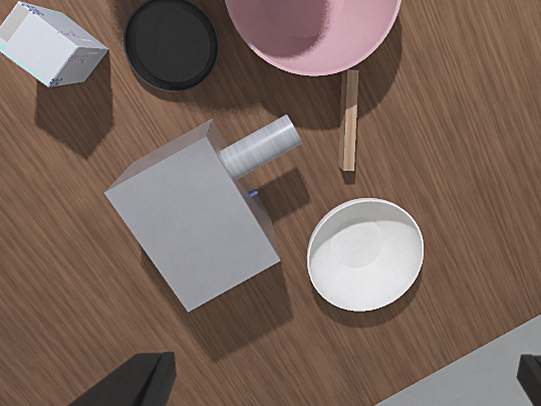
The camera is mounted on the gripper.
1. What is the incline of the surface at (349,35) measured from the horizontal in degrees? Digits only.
60
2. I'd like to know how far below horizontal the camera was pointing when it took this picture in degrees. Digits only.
72
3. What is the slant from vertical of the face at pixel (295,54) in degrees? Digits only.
29
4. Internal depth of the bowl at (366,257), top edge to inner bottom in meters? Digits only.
0.03
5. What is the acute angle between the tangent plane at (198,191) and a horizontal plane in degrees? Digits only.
0
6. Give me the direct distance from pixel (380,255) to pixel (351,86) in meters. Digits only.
0.17
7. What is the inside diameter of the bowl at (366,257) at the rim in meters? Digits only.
0.10
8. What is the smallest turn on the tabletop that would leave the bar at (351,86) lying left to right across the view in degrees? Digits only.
90
